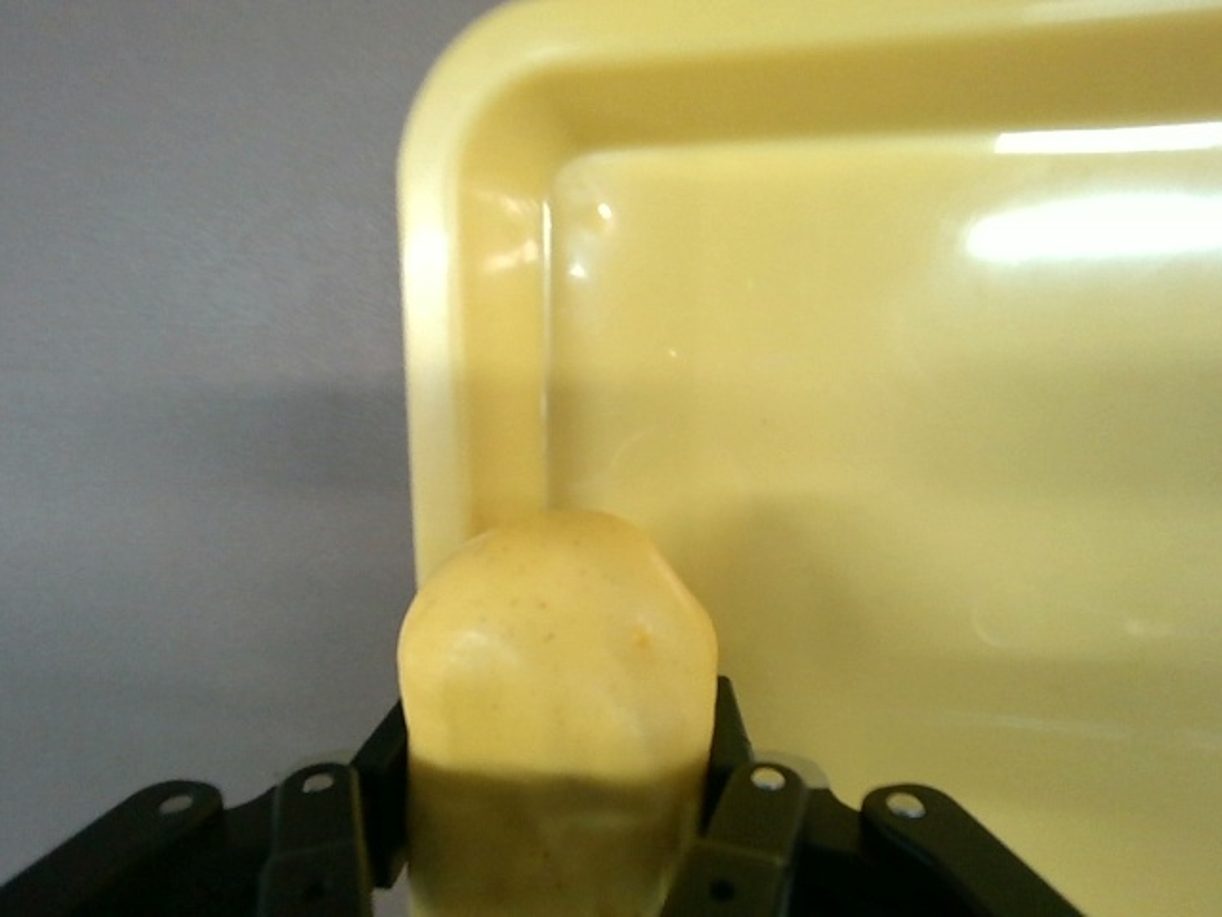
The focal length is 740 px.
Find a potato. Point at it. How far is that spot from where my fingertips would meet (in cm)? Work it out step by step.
Where the fingertips would meet: at (570, 746), depth ≈ 16.4 cm
Potato: at (558, 650), depth ≈ 11.9 cm
Forward = object depth - fingertip depth = 11.9 - 16.4 = -4.5 cm
Right of the fingertips ≈ 0.1 cm
Down from the fingertips ≈ -3.3 cm
Straight-line distance = sqrt(forward^2 + right^2 + down^2) = sqrt((-4.5)^2 + 0.1^2 + (-3.3)^2) = 5.6 cm
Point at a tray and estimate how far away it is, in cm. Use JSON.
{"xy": [829, 291], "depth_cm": 17.5}
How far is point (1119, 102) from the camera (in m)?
0.155
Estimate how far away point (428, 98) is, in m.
0.168
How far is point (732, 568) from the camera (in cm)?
19.2
